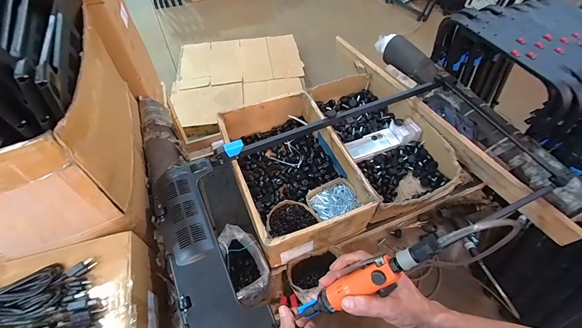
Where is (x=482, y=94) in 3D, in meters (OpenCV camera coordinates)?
(1.043, -0.378, 1.619)

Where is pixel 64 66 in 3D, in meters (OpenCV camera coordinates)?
(-0.440, -0.190, 0.578)

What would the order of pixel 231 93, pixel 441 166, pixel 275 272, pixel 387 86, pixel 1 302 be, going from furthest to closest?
pixel 231 93 → pixel 387 86 → pixel 441 166 → pixel 275 272 → pixel 1 302

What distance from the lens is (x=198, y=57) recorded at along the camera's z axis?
2.54m

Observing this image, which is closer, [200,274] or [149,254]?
[200,274]

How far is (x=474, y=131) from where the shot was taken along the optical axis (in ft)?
3.30

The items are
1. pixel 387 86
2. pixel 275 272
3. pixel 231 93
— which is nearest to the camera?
pixel 275 272

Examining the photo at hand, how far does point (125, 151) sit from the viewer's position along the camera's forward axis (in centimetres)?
76.1

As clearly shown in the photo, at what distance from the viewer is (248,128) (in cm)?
112.4

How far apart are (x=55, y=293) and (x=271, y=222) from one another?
0.53 meters

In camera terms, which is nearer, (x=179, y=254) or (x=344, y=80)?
(x=179, y=254)

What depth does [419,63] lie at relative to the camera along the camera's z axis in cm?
121.4

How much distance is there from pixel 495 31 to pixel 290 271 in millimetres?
1045

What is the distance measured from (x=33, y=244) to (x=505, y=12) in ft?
5.26

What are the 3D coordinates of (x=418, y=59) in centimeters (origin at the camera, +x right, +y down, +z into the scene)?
(53.0, -43.2, 122.9)

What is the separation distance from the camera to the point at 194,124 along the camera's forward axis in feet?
7.25

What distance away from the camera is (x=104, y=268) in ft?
2.14

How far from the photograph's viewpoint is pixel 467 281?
1.48 m

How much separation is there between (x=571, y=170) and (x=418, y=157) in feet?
1.36

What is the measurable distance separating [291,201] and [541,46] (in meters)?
0.92

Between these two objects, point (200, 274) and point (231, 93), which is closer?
point (200, 274)

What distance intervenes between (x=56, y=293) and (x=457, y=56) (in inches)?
62.55

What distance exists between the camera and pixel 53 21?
60.9cm
